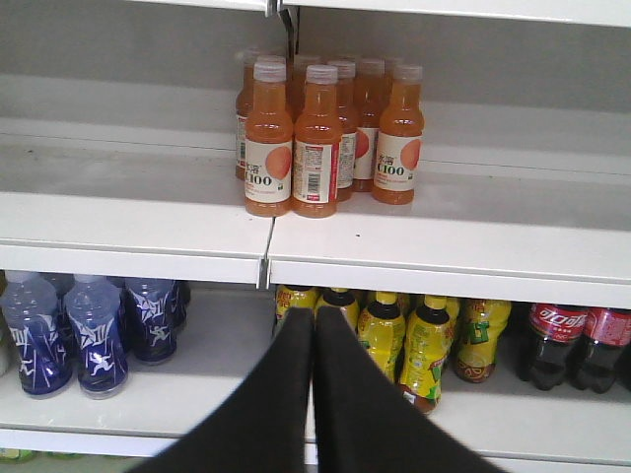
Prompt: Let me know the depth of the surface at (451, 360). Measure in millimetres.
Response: about 830mm

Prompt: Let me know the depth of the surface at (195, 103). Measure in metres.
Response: about 0.827m

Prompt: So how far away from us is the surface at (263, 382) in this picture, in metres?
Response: about 0.082m

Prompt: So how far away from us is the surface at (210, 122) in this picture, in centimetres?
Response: about 83.9cm

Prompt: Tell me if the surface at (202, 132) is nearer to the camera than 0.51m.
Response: no

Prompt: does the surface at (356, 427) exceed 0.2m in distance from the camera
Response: no

